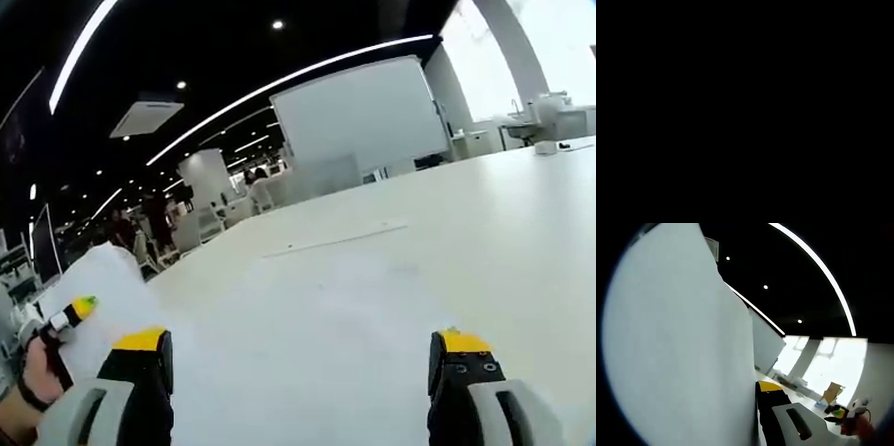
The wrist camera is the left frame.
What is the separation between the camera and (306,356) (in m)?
0.184

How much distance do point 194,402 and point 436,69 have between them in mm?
5857

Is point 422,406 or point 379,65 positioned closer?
point 422,406

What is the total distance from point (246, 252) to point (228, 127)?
516.8 centimetres

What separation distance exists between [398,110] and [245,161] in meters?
4.279

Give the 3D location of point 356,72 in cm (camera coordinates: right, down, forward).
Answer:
(33.1, -85.8, 111.4)

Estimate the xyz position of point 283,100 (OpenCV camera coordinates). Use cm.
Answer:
(-8.2, -70.9, 122.1)

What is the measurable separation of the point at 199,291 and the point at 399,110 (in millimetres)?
1299

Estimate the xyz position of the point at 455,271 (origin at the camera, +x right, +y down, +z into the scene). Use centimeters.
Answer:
(17.3, 5.2, 21.3)

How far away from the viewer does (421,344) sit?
0.147 m

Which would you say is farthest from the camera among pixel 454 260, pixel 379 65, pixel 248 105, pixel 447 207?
pixel 248 105

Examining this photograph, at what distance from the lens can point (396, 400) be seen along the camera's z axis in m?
0.110

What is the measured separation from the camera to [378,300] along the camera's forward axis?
22.7 cm

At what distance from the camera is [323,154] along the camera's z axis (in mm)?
1272

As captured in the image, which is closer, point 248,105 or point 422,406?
point 422,406

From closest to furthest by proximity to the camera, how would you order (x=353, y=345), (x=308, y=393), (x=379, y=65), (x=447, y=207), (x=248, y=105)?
1. (x=308, y=393)
2. (x=353, y=345)
3. (x=447, y=207)
4. (x=379, y=65)
5. (x=248, y=105)

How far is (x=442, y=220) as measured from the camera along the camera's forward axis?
35.1 cm

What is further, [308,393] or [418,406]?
[308,393]

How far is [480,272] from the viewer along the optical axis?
0.189m

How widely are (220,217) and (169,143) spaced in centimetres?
244.3

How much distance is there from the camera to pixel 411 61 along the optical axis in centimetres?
102.5

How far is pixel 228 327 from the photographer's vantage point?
0.875 feet

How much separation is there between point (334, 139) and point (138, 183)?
5426mm
